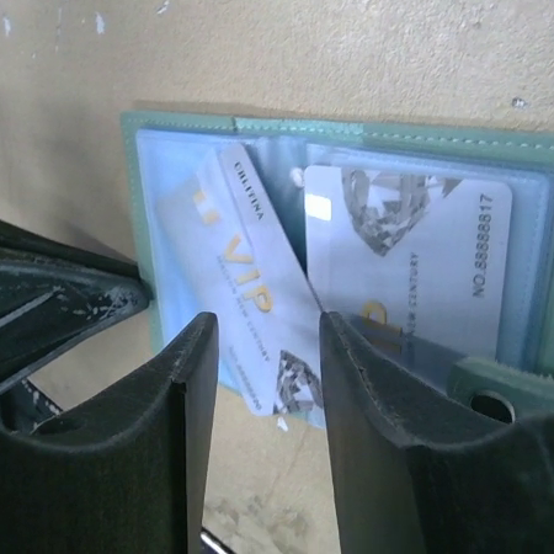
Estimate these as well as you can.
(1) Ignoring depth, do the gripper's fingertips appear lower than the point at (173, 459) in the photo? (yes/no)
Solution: No
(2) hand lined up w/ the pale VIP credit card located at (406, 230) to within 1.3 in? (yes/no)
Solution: No
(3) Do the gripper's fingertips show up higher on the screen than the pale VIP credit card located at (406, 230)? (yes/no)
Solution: No
